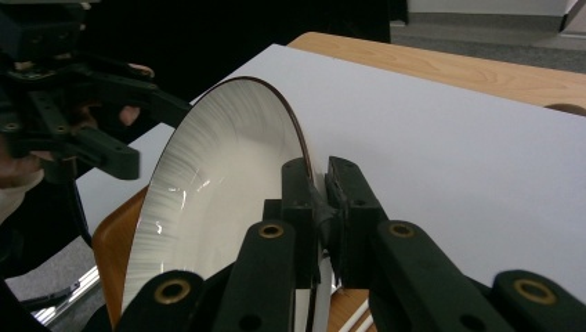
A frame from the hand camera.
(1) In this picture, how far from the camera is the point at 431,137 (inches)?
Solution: Maybe 13.9 inches.
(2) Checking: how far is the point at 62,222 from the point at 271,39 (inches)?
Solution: Best guess: 44.6 inches.
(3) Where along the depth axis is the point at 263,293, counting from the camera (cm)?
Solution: Maybe 5.1 centimetres.
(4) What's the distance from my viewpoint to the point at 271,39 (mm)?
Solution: That's 1222 millimetres.
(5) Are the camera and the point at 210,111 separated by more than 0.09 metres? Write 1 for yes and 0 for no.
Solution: 1
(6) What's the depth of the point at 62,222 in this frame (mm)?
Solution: Estimated at 1218 millimetres.
